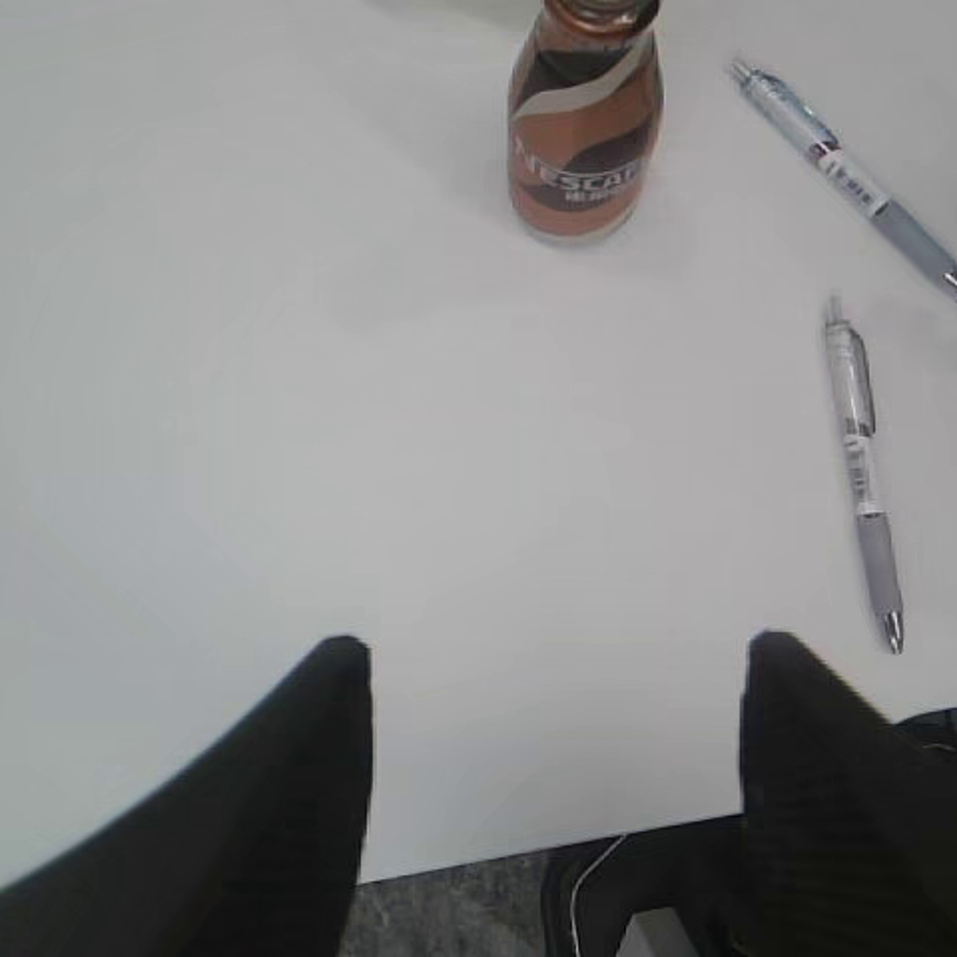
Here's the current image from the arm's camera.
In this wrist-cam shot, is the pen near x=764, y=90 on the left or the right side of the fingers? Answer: right
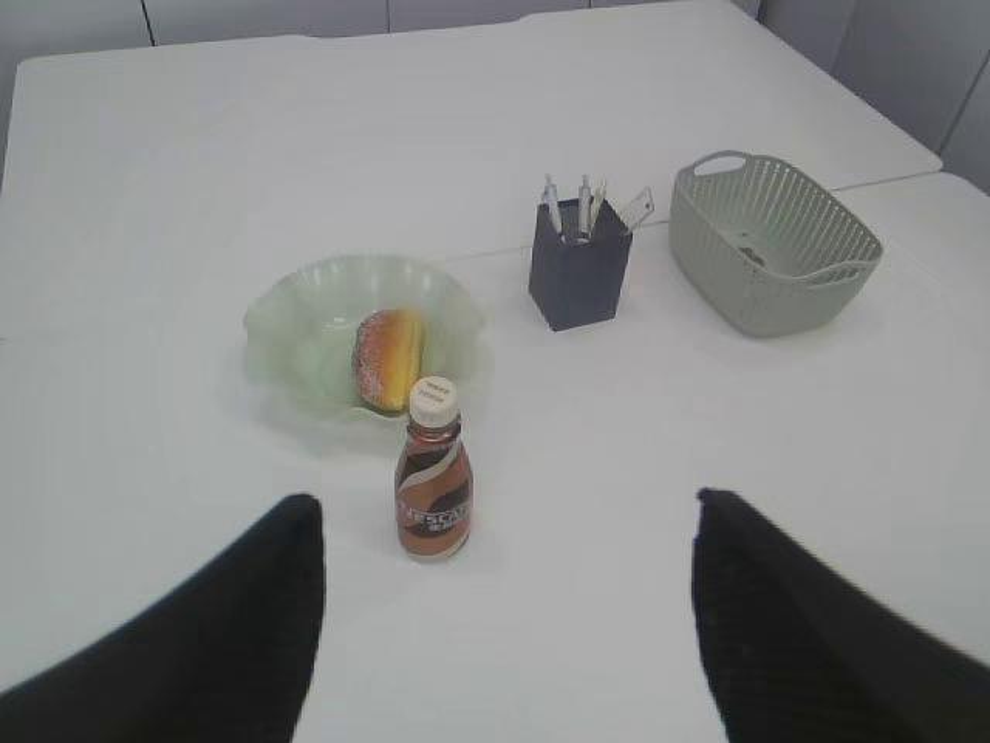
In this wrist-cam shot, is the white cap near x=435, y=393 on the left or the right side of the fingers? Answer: left
